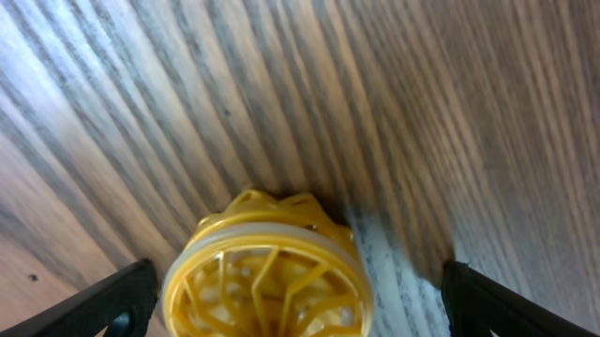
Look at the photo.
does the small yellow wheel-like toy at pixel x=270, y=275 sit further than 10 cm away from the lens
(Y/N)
N
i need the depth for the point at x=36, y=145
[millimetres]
~83 mm
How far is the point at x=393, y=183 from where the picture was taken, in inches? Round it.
~4 in
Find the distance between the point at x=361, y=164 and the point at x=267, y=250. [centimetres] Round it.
~4 cm
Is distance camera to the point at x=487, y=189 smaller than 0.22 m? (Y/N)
Y
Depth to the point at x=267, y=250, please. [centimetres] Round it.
~7 cm
